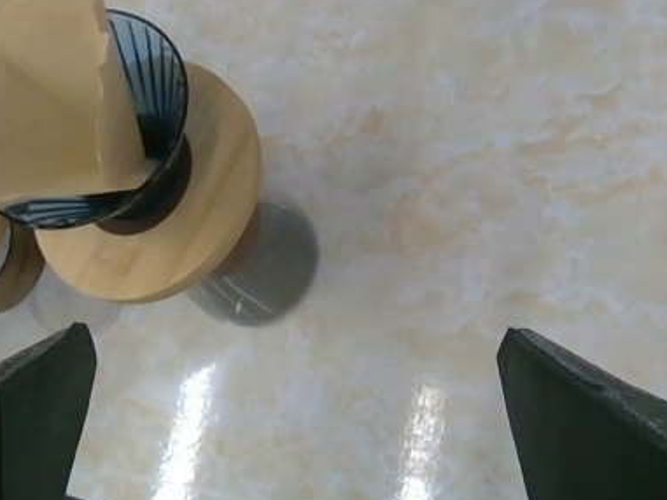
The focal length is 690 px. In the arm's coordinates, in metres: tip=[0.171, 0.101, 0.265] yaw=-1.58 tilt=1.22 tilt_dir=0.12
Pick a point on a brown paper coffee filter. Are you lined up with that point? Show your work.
Brown paper coffee filter: at (11, 109)
Going straight down, the gripper lands at: (458, 427)
Error right in the image: about -0.107 m
Error up in the image: about 0.087 m
Image right, in the arm's axes = (cos(yaw), sin(yaw)) = (cos(-1.58), sin(-1.58)) = (-0.009, -1.000)
Image up, in the arm's axes = (-sin(yaw), cos(yaw)) = (1.000, -0.009)
Move = error right * image right + error up * image up = -0.107 * (-0.009, -1.000) + 0.087 * (1.000, -0.009) = (0.088, 0.106) m
Target = tip + move = (0.171, 0.101) + (0.088, 0.106) = (0.259, 0.207) m
Distance to move = sqrt(0.088^2 + 0.106^2) = 0.138 m
Lined up (within 0.02 m)? 0.138 >= 0.02, so no
